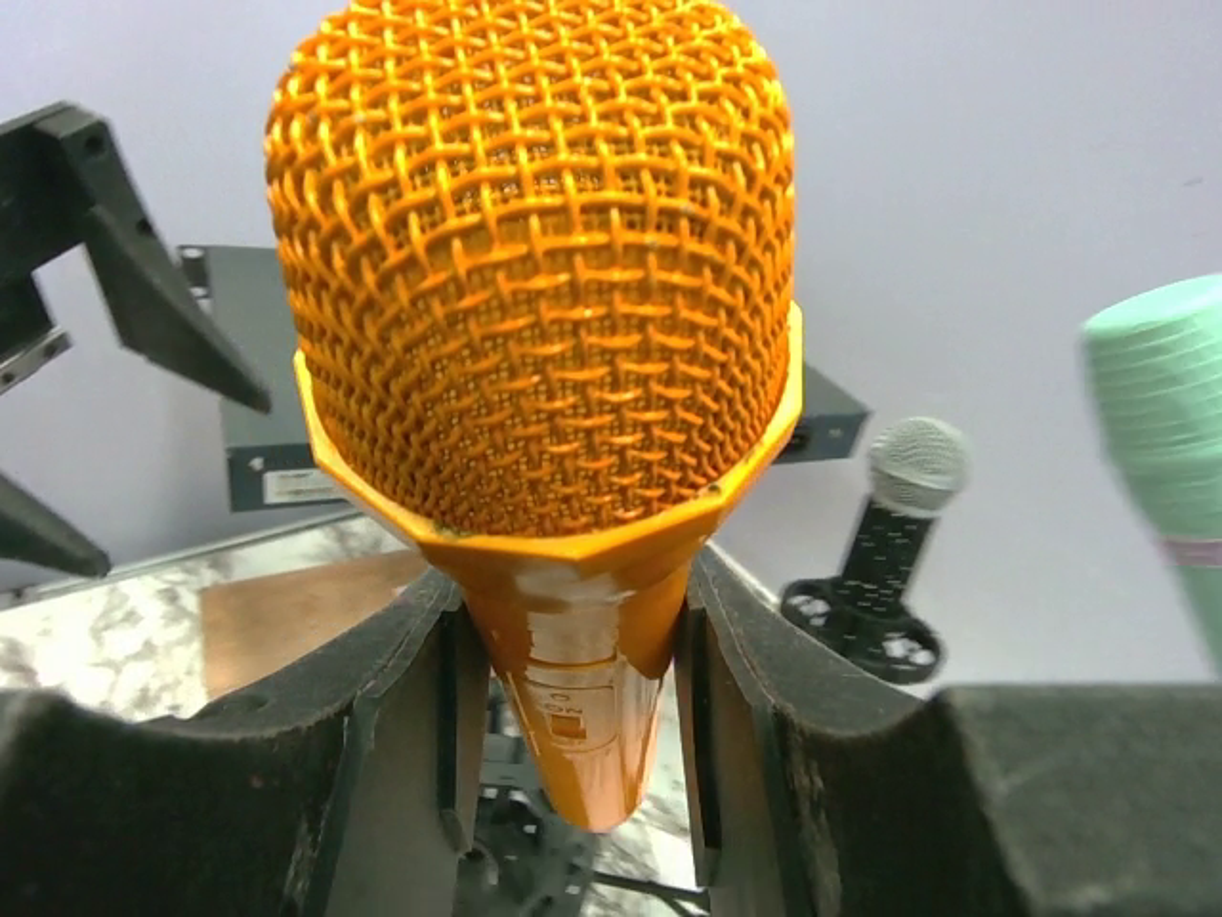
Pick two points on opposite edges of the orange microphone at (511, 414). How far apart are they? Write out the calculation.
True size ≈ 5.6 cm
Opposite edges: (307, 424), (799, 401)
Size in pixels = √((799 - 307)² + (424 - 401)²) = 493 px
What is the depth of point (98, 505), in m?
0.73
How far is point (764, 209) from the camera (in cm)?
6.9
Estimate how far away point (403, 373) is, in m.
0.07
